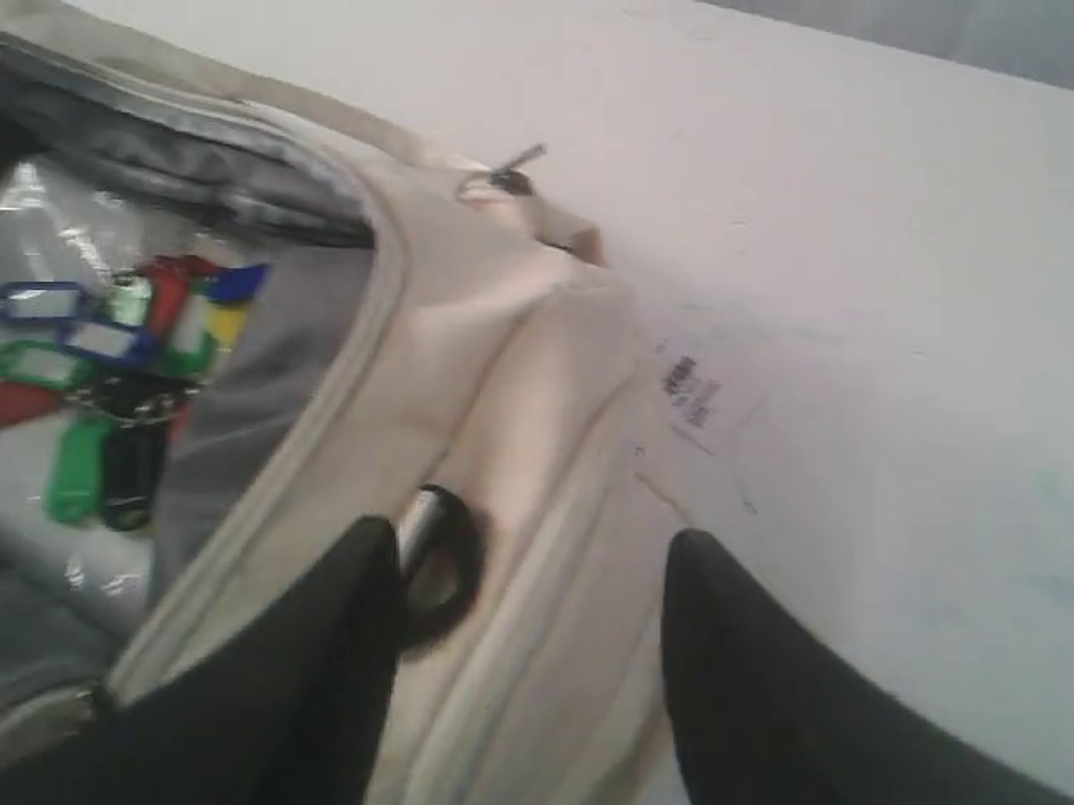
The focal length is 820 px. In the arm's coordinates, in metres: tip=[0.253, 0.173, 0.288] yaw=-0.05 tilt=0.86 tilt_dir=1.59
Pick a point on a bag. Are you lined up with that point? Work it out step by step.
Bag: pixel (438, 373)
Where the gripper would land if it went straight down: (566, 732)
Gap right in the picture ~ -0.037 m
Gap up in the picture ~ 0.094 m
Picture right, in the arm's axes = (cos(yaw), sin(yaw)) = (cos(-0.05), sin(-0.05)) = (0.999, -0.050)
Picture up, in the arm's axes = (-sin(yaw), cos(yaw)) = (0.050, 0.999)
Move = gap right * picture right + gap up * picture up = -0.037 * (0.999, -0.050) + 0.094 * (0.050, 0.999) = (-0.032, 0.096) m
Target = tip + move = (0.253, 0.173) + (-0.032, 0.096) = (0.221, 0.269) m
Distance to move = sqrt((-0.032)**2 + 0.096**2) = 0.101 m
Lined up (within 0.02 m)? 0.101 >= 0.02, so no
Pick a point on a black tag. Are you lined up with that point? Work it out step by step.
Black tag: pixel (131, 451)
Where the gripper would land if it went straight down: (566, 732)
Gap right in the picture ~ -0.188 m
Gap up in the picture ~ 0.109 m
Picture right, in the arm's axes = (cos(yaw), sin(yaw)) = (cos(-0.05), sin(-0.05)) = (0.999, -0.050)
Picture up, in the arm's axes = (-sin(yaw), cos(yaw)) = (0.050, 0.999)
Move = gap right * picture right + gap up * picture up = -0.188 * (0.999, -0.050) + 0.109 * (0.050, 0.999) = (-0.182, 0.118) m
Target = tip + move = (0.253, 0.173) + (-0.182, 0.118) = (0.071, 0.291) m
Distance to move = sqrt((-0.182)**2 + 0.118**2) = 0.217 m
Lined up (within 0.02 m)? 0.217 >= 0.02, so no
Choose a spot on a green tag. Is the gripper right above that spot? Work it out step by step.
Green tag: pixel (72, 495)
Where the gripper would land if it went straight down: (566, 732)
Gap right in the picture ~ -0.209 m
Gap up in the picture ~ 0.090 m
Picture right, in the arm's axes = (cos(yaw), sin(yaw)) = (cos(-0.05), sin(-0.05)) = (0.999, -0.050)
Picture up, in the arm's axes = (-sin(yaw), cos(yaw)) = (0.050, 0.999)
Move = gap right * picture right + gap up * picture up = -0.209 * (0.999, -0.050) + 0.090 * (0.050, 0.999) = (-0.204, 0.100) m
Target = tip + move = (0.253, 0.173) + (-0.204, 0.100) = (0.049, 0.273) m
Distance to move = sqrt((-0.204)**2 + 0.100**2) = 0.227 m
Lined up (within 0.02 m)? 0.227 >= 0.02, so no
